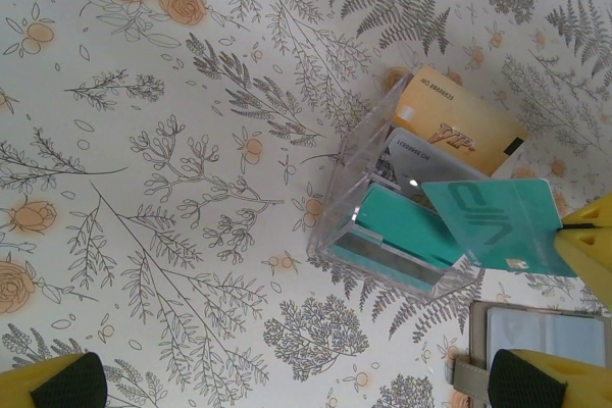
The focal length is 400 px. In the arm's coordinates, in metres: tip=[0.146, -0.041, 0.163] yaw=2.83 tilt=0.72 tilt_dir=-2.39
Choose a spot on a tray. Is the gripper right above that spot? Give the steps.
Tray: at (347, 209)
Going straight down, the gripper lands at: (192, 323)
Offset right in the image ≈ 0.084 m
Offset up in the image ≈ 0.066 m
Image right, in the arm's axes = (cos(yaw), sin(yaw)) = (cos(2.83), sin(2.83)) = (-0.952, 0.307)
Image up, in the arm's axes = (-sin(yaw), cos(yaw)) = (-0.307, -0.952)
Move = offset right × image right + offset up × image up = 0.084 × (-0.952, 0.307) + 0.066 × (-0.307, -0.952) = (-0.100, -0.037) m
Target = tip + move = (0.146, -0.041) + (-0.100, -0.037) = (0.046, -0.078) m
Length of the move = √((-0.100)² + (-0.037)²) = 0.107 m
Lined up (within 0.02 m)? 0.107 ≥ 0.02, so no
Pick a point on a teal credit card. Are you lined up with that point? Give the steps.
Teal credit card: at (495, 222)
Going straight down, the gripper lands at: (192, 323)
Offset right in the image ≈ 0.131 m
Offset up in the image ≈ 0.051 m
Image right, in the arm's axes = (cos(yaw), sin(yaw)) = (cos(2.83), sin(2.83)) = (-0.952, 0.307)
Image up, in the arm's axes = (-sin(yaw), cos(yaw)) = (-0.307, -0.952)
Move = offset right × image right + offset up × image up = 0.131 × (-0.952, 0.307) + 0.051 × (-0.307, -0.952) = (-0.140, -0.008) m
Target = tip + move = (0.146, -0.041) + (-0.140, -0.008) = (0.006, -0.049) m
Length of the move = √((-0.140)² + (-0.008)²) = 0.140 m
Lined up (within 0.02 m)? 0.140 ≥ 0.02, so no
